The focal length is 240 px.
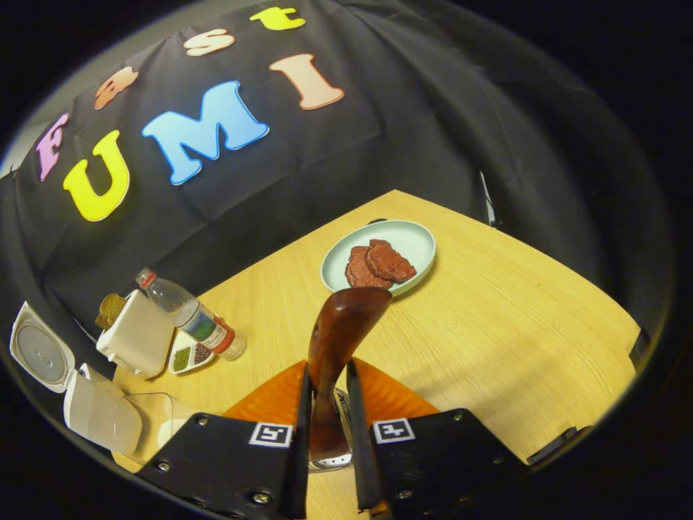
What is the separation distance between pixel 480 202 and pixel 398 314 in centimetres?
75.4

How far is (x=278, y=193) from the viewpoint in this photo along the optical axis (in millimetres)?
701

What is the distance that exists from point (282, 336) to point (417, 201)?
451 millimetres

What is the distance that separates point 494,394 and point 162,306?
0.431 m

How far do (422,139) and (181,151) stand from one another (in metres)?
0.834

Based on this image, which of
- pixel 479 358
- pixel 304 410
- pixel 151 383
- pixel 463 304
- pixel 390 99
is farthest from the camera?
pixel 390 99

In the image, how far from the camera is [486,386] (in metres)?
0.166

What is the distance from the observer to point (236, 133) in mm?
576

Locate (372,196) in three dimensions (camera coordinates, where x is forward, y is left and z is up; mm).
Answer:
(791, -93, 250)

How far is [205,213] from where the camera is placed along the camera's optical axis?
646 mm

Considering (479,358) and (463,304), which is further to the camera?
(463,304)

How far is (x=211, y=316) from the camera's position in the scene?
321 mm

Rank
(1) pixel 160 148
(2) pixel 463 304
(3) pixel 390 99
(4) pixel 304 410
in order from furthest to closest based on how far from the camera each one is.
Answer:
(3) pixel 390 99 > (1) pixel 160 148 > (2) pixel 463 304 > (4) pixel 304 410

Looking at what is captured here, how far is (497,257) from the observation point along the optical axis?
0.296m

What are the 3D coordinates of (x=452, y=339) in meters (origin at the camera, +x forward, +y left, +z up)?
(0.233, -0.123, -0.100)

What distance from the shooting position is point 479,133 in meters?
0.554

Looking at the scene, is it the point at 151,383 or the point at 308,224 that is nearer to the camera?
the point at 151,383

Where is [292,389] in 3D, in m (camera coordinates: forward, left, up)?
(0.101, 0.026, -0.076)

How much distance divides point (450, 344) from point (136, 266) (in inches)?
38.21

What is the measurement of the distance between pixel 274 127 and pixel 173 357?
31.17 inches

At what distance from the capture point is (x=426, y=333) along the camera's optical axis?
0.838 feet

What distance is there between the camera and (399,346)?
0.839 feet

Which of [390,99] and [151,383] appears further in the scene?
[390,99]
